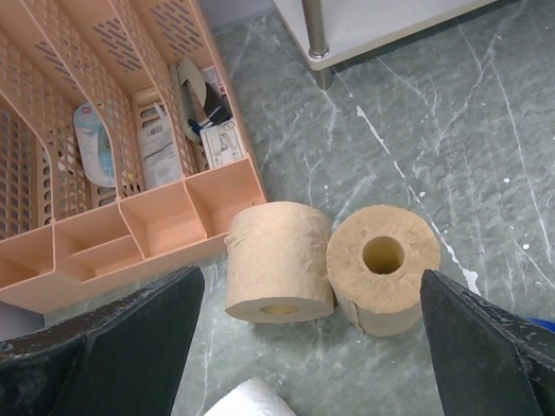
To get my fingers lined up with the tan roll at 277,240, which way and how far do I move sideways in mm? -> 54 left
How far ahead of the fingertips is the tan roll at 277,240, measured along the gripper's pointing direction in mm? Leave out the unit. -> 181
